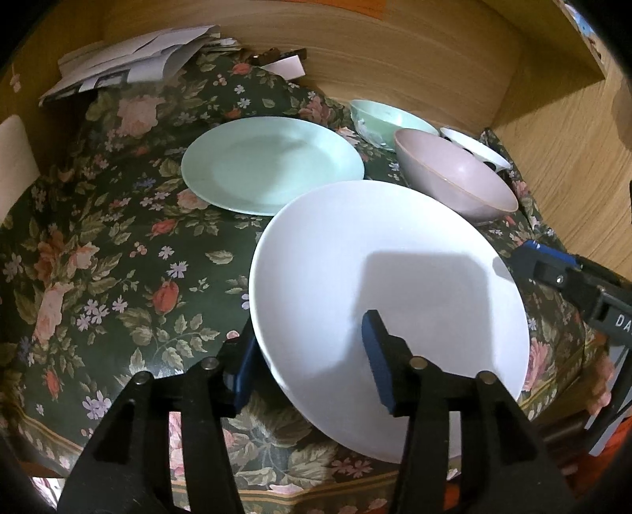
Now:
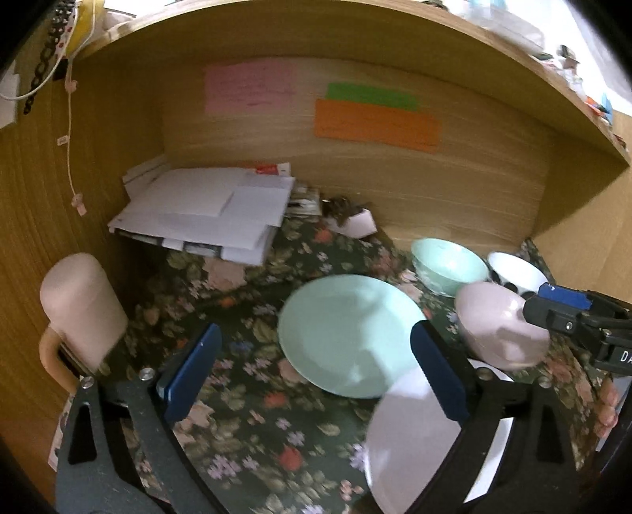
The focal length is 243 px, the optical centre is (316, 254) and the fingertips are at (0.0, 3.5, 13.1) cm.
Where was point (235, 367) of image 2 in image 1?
[131, 203]
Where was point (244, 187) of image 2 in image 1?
[167, 33]
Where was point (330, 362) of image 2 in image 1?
[239, 187]
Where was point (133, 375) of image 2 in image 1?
[36, 231]
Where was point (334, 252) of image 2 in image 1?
[254, 86]
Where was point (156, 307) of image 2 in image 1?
[72, 169]
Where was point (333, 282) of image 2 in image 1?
[253, 123]
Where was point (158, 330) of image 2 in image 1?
[70, 189]
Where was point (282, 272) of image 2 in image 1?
[195, 107]
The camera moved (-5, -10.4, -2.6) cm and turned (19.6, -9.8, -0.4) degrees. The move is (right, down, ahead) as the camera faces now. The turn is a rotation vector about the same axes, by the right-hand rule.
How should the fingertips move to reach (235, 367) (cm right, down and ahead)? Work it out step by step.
In image 1: (131, 203)
Lens distortion: too large to triangulate
Estimated depth ≈ 22.9 cm
Right of the camera ≈ -8.6 cm
Down from the camera ≈ 12.0 cm
Offset = (right, down, depth) - fingertips = (-8.6, 12.0, 22.9) - (0.0, 3.5, 13.1) = (-8.6, 8.5, 9.8) cm
Between the fingers? no
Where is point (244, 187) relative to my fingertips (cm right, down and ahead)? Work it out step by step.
In image 1: (167, 33)
Lens distortion: too large to triangulate
Estimated depth ≈ 27.5 cm
Right of the camera ≈ -8.6 cm
Down from the camera ≈ -8.1 cm
Offset = (right, down, depth) - fingertips = (-8.6, -8.1, 27.5) - (0.0, 3.5, 13.1) = (-8.6, -11.6, 14.4) cm
Between the fingers? no
